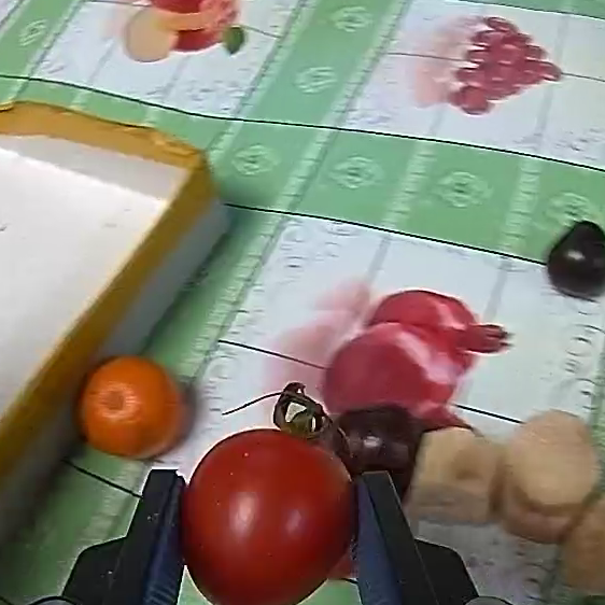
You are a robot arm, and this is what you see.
The glossy red tomato lies at roughly 10.4 centimeters from the camera.
The width of the orange at (129, 403) is 3.7 centimeters.
The glossy red tomato at (267, 509) and the orange at (129, 403) sit about 12.2 centimeters from each other.
